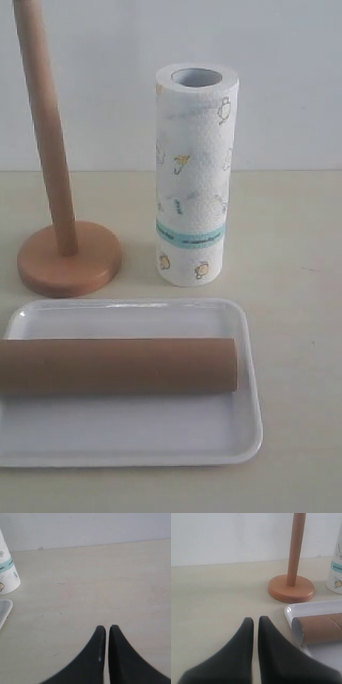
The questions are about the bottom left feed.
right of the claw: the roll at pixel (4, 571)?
no
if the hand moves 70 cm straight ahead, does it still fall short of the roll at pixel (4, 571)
no
